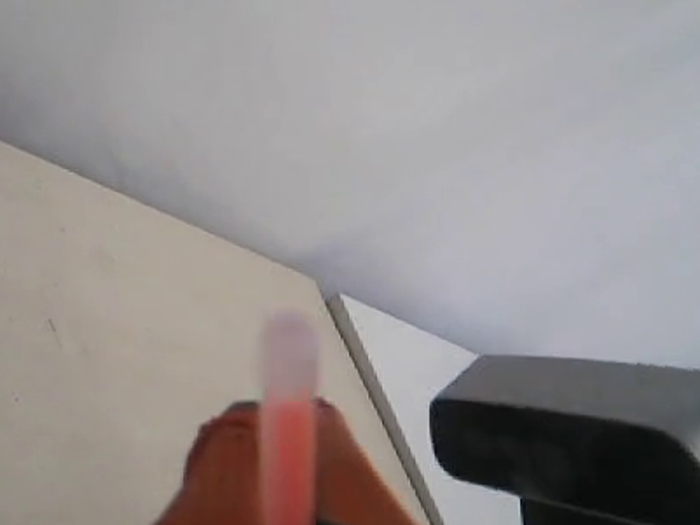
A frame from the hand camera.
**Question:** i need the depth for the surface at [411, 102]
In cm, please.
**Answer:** about 82.3 centimetres

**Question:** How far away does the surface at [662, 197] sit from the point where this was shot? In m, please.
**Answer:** about 1.105 metres

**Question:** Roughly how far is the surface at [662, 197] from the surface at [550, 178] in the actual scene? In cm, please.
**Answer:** about 19.3 centimetres

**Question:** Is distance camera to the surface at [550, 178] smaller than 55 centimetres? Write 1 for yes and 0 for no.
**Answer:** 0

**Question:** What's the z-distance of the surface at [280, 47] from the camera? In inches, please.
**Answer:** about 28.8 inches

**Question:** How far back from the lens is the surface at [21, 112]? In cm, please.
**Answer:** about 70.2 centimetres

